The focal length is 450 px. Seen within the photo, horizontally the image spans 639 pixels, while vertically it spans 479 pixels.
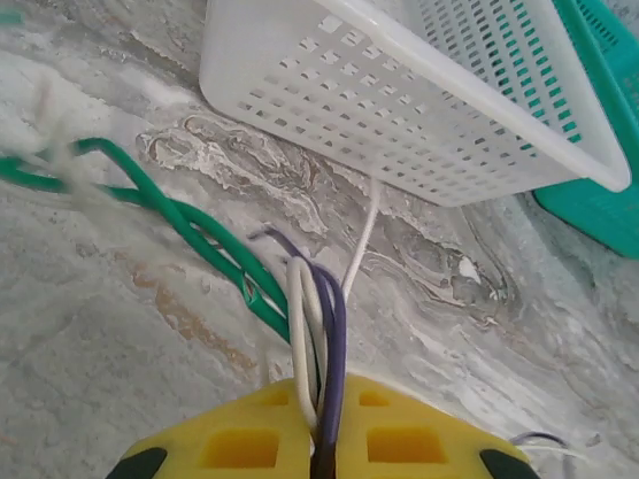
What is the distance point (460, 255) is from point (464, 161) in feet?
0.291

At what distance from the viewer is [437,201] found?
30.8 cm

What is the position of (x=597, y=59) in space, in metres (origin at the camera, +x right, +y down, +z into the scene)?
(0.238, -0.155, 0.383)

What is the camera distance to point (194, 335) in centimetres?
17.6

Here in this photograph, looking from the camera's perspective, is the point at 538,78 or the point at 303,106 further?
the point at 538,78

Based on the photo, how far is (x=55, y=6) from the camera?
0.665ft

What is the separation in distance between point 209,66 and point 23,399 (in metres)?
0.151

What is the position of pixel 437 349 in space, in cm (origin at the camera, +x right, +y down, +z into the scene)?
(6.7, 6.3, 25.7)

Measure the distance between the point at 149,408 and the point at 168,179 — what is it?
0.316 ft

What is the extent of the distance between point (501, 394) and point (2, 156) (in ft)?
0.924

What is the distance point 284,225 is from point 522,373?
19.2 cm

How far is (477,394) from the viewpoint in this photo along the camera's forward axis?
26.1 cm

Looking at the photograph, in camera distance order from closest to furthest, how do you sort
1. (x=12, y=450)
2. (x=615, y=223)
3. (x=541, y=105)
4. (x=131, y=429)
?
1. (x=12, y=450)
2. (x=131, y=429)
3. (x=541, y=105)
4. (x=615, y=223)

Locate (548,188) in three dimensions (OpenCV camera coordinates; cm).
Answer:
(21.3, -4.7, 41.9)

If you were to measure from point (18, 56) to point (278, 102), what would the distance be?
109mm

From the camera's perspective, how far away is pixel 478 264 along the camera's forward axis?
322 millimetres

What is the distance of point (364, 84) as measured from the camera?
18.9 cm

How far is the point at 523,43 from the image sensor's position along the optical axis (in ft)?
1.094

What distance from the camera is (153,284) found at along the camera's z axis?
0.175m

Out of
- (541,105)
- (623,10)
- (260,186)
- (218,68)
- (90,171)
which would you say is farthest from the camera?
(623,10)

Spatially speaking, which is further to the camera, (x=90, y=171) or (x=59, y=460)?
(x=90, y=171)

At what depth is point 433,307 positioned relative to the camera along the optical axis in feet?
0.892
